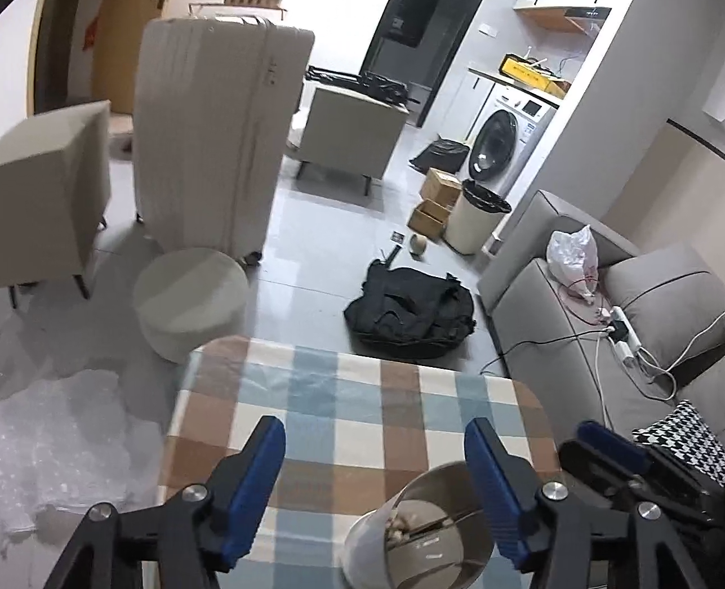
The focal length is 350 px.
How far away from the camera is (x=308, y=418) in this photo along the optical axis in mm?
406

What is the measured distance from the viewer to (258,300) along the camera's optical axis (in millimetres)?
992

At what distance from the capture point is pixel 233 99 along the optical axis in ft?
2.023

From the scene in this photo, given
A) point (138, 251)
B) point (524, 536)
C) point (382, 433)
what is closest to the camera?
point (524, 536)

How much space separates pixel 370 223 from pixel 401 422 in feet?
3.831

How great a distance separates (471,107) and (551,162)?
1.446 m

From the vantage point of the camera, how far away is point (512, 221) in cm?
145.4

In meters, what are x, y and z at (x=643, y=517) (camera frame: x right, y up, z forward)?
(0.075, -0.056, 0.055)

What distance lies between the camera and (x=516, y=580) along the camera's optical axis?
0.301 meters

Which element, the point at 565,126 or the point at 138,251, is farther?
the point at 565,126

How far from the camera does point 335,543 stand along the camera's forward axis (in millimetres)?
301

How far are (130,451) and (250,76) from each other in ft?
2.674

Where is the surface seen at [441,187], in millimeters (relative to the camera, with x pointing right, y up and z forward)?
(394, 551, 1685)

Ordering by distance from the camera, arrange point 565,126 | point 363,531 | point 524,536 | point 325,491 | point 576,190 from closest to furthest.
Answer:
point 524,536, point 363,531, point 325,491, point 565,126, point 576,190

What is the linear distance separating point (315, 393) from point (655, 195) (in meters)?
1.742

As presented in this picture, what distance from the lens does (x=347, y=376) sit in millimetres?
469

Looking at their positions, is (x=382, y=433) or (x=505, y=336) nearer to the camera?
(x=382, y=433)

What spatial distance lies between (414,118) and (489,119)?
1.613 meters

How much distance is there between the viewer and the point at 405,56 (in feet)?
13.368

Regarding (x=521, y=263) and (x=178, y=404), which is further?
(x=521, y=263)

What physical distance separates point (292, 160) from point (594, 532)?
192.1cm

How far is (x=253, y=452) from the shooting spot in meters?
0.092

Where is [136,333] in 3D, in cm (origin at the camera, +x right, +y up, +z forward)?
(-58.5, -8.1, 75.9)
